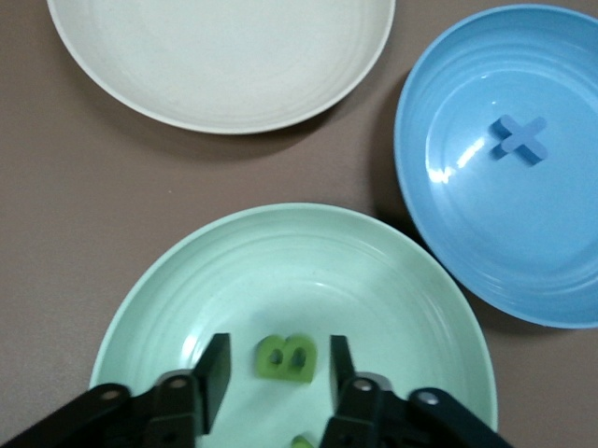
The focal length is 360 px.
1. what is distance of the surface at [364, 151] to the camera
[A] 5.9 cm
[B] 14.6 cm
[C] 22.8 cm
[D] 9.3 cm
[C]
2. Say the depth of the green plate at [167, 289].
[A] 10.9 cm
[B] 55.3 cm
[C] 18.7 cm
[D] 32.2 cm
[C]
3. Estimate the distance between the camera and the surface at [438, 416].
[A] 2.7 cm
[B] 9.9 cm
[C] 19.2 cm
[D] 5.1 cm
[B]
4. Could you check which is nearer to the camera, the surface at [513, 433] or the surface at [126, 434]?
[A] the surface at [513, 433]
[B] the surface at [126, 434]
[B]
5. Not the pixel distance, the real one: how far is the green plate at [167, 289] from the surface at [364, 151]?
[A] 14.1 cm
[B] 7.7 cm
[A]
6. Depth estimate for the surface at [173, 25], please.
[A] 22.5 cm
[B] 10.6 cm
[A]
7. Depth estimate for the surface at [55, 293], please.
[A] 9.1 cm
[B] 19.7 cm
[B]
